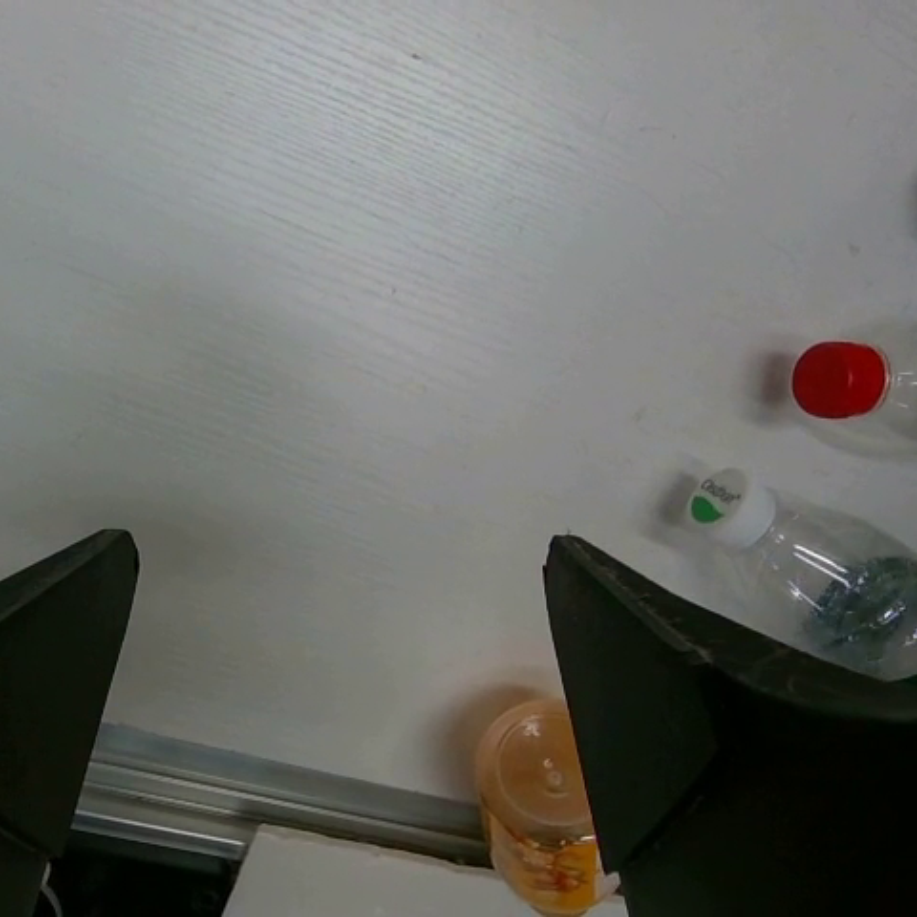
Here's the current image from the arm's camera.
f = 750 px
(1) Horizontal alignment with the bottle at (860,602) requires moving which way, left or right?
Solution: right
